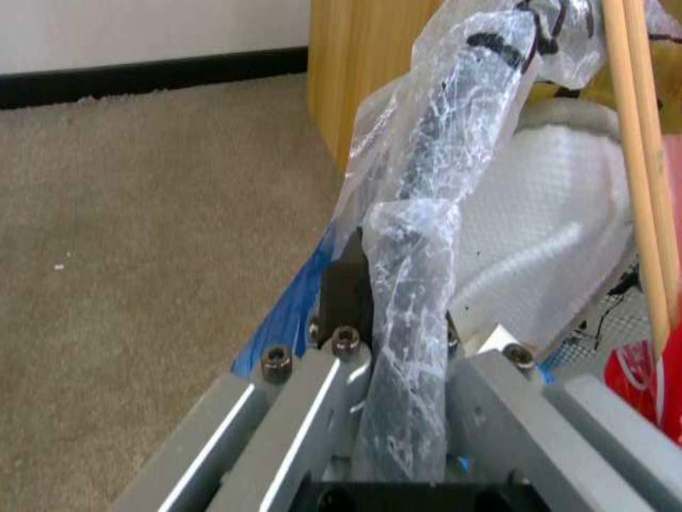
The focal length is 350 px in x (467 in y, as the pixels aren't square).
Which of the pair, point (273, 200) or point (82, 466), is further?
point (273, 200)

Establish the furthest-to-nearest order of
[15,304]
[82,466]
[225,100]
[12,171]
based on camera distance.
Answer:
[225,100]
[12,171]
[15,304]
[82,466]

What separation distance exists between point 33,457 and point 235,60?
0.68 m

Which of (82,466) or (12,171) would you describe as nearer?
(82,466)

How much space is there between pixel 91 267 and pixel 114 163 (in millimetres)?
198

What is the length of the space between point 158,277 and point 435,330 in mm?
520

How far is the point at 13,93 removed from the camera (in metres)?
0.68

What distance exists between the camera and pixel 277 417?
0.07m

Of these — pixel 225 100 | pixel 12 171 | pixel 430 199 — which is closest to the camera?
pixel 430 199

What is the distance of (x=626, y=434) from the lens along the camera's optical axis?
0.07 m

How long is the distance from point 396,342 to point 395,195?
0.121 feet

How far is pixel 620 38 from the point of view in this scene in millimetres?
120

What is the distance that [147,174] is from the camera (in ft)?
2.08

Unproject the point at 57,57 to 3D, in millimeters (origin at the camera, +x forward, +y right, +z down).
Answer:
(677, -562, -304)

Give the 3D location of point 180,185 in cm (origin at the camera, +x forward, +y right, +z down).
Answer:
(62.9, -29.1, -10.3)

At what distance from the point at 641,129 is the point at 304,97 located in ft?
2.58

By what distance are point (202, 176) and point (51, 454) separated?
39.4 cm

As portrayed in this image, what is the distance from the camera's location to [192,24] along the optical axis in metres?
0.74

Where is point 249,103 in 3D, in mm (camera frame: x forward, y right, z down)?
(803, -210, -275)

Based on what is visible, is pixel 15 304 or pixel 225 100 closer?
pixel 15 304

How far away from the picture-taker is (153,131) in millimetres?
705

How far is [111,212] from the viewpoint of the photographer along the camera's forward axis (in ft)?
1.89

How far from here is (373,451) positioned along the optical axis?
9.3 centimetres
